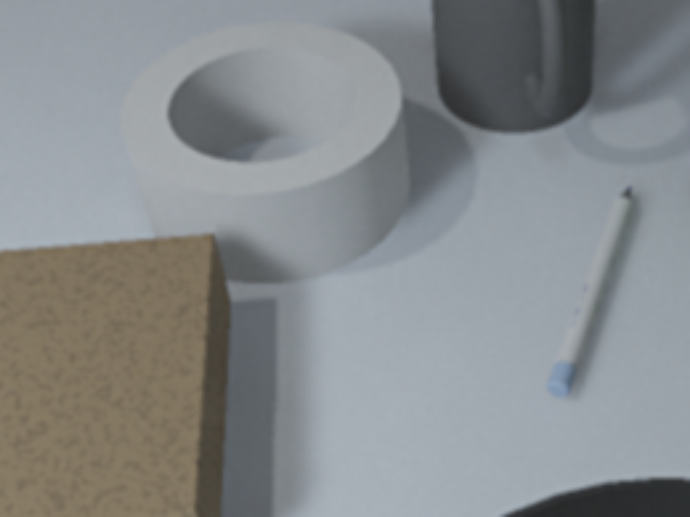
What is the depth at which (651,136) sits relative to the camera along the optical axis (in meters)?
0.593

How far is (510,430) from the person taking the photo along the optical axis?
0.480m

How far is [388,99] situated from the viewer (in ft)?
1.806

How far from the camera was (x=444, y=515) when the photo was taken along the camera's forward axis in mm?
456

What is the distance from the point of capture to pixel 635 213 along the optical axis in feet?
1.827

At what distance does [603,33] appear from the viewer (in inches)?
25.70

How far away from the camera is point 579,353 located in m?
0.494

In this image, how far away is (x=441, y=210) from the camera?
571mm
